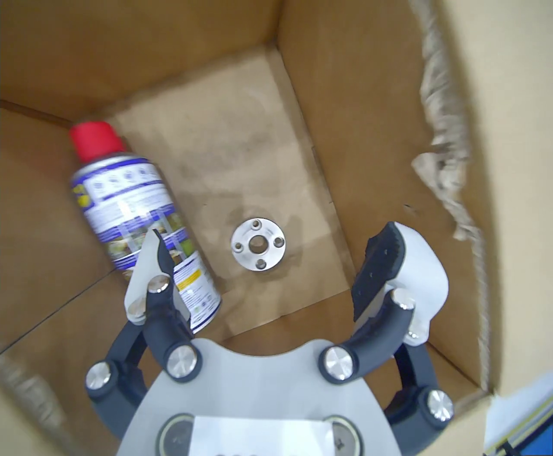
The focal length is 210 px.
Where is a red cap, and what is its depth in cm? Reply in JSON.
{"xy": [92, 140], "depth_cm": 15.5}
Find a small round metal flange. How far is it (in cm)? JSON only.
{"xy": [259, 245], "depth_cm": 21.9}
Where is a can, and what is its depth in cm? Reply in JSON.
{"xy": [142, 215], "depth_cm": 15.8}
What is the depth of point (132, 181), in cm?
15.6
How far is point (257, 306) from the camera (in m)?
0.245
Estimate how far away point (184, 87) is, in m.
0.196
